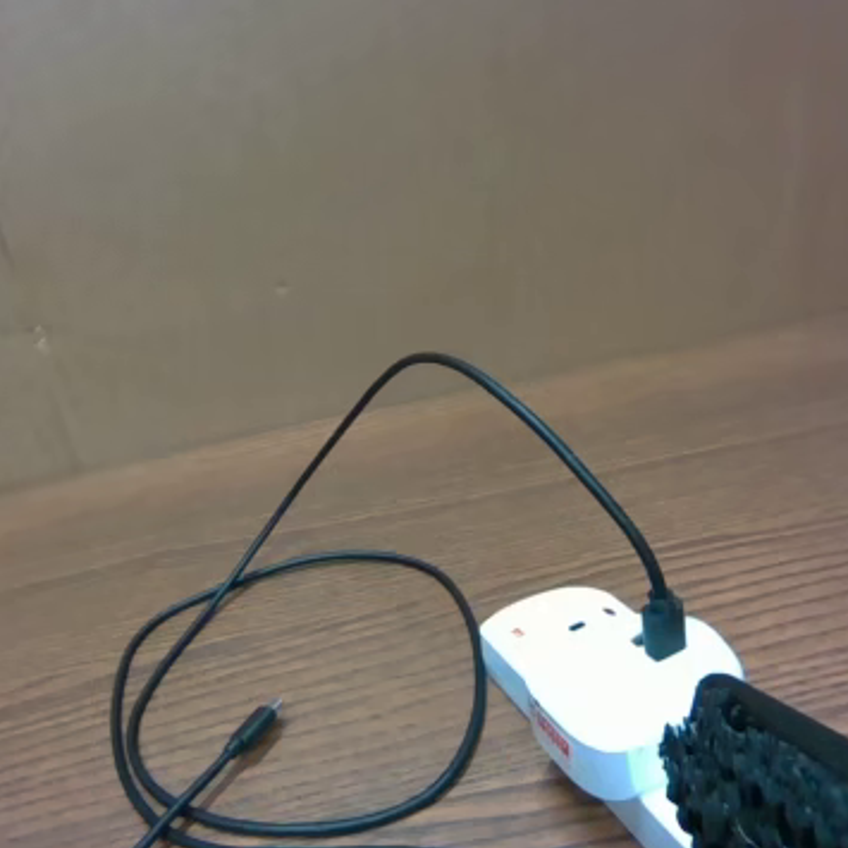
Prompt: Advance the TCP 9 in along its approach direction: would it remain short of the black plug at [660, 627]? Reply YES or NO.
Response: NO

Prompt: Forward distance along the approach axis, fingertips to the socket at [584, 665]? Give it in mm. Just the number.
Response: 143

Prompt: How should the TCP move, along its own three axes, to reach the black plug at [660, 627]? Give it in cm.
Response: right 11; down 10; forward 13

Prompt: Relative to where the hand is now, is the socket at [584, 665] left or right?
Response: right

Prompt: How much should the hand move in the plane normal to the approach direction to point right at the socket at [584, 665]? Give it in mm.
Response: right 95; down 119

